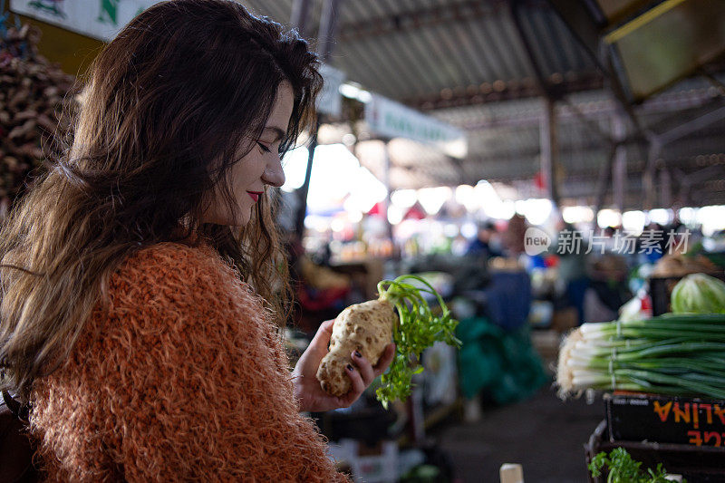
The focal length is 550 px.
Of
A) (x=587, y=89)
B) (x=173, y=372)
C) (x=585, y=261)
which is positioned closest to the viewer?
(x=173, y=372)

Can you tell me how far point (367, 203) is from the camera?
14805 mm

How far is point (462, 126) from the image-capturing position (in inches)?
591

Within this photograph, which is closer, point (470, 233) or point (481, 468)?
point (481, 468)

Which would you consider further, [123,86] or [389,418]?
[389,418]

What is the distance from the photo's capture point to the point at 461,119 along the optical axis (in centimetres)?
1532

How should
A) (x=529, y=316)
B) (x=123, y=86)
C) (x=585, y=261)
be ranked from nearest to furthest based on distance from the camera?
1. (x=123, y=86)
2. (x=529, y=316)
3. (x=585, y=261)

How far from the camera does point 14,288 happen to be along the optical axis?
3.43 ft

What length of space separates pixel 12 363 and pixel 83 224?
0.88ft

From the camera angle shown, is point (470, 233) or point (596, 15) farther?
point (470, 233)

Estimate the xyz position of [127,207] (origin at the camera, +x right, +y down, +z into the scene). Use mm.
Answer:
(-444, -65, 1036)

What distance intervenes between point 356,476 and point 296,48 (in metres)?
2.87

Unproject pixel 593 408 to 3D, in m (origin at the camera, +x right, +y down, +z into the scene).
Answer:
(2.44, 1.77, 5.80)

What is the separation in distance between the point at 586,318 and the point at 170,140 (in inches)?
350

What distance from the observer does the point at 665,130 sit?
15.5 m

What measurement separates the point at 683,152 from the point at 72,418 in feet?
75.6

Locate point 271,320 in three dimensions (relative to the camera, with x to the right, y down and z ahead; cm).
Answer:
(-22, 19, 132)

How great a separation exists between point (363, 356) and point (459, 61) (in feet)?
34.3

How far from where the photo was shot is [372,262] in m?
4.96

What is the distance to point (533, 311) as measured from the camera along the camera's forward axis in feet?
26.5

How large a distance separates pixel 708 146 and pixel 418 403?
19508 mm

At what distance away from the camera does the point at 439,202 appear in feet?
72.2

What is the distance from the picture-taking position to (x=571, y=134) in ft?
60.5
